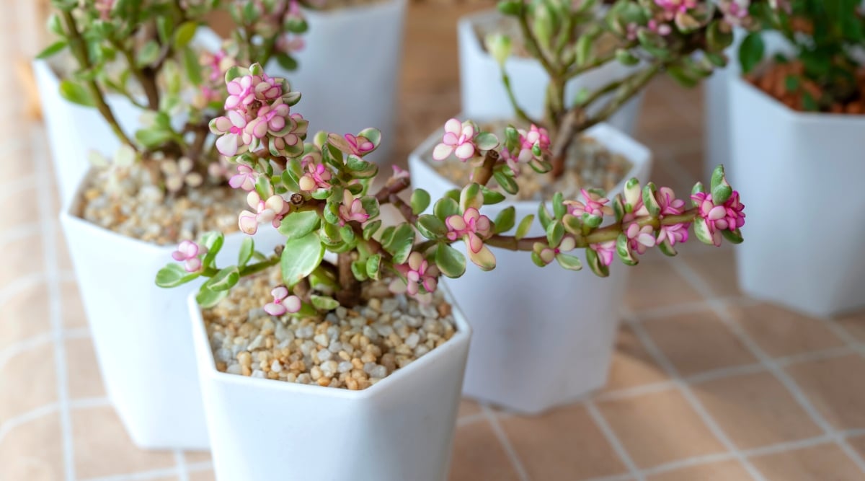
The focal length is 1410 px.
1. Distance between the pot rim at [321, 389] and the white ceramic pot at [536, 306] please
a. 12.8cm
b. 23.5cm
a
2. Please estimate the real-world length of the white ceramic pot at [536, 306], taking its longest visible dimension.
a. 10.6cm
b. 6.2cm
a
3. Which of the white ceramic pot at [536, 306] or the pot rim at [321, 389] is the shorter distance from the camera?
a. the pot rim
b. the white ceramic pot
a
